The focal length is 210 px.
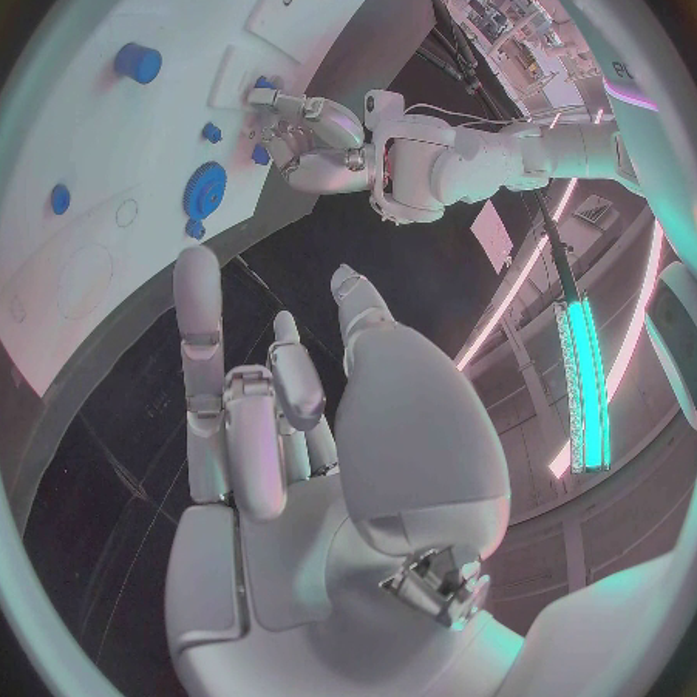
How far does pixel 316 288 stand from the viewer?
3.320 ft

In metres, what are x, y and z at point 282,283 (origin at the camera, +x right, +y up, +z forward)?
(-0.327, 0.258, 0.981)

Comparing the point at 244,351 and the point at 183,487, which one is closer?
the point at 183,487

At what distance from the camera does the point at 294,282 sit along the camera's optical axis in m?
0.990

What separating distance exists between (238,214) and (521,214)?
1533 mm

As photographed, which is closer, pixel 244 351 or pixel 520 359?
pixel 244 351

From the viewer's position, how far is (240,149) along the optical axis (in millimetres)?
199

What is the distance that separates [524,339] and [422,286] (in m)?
2.691

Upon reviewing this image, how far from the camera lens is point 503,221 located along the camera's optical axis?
0.977 metres

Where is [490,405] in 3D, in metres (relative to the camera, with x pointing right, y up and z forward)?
(2.061, -0.660, 2.569)

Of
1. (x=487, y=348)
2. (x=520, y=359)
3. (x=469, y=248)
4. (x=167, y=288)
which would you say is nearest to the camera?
(x=167, y=288)

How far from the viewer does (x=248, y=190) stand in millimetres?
283

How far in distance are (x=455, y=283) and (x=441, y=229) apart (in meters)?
0.253

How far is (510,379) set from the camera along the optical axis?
95.64 inches

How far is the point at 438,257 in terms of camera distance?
1.007 m

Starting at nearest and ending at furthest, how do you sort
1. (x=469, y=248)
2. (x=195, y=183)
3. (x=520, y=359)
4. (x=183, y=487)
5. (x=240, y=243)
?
(x=195, y=183)
(x=240, y=243)
(x=183, y=487)
(x=469, y=248)
(x=520, y=359)

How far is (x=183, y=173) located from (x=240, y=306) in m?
0.757

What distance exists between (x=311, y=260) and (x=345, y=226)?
0.209 meters

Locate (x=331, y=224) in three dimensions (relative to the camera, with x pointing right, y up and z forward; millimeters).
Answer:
(-79, 466, 915)

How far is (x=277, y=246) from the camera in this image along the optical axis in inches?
36.16

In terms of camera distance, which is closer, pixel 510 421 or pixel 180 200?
pixel 180 200

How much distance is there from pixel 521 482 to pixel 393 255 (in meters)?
2.800

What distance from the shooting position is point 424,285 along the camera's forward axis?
1.051 meters
